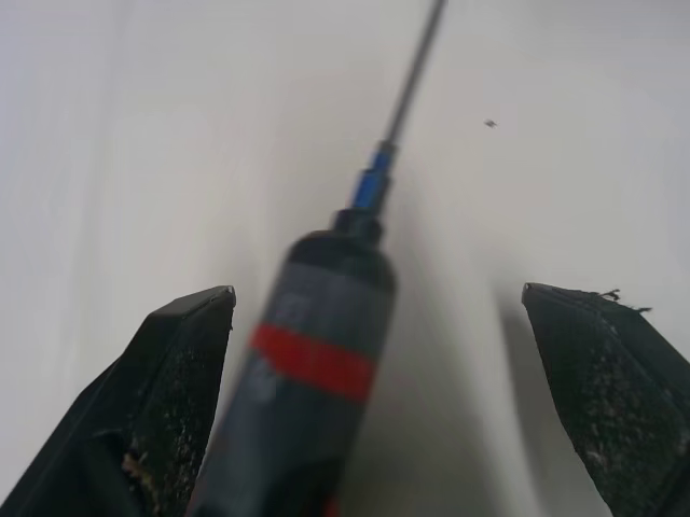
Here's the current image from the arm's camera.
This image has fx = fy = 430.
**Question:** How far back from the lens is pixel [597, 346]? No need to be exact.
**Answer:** 74 millimeters, roughly.

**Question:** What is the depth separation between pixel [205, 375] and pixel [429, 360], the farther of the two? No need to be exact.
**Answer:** The gap is 36 millimeters.

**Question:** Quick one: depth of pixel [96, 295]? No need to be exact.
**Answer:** The camera is 171 millimeters from pixel [96, 295].

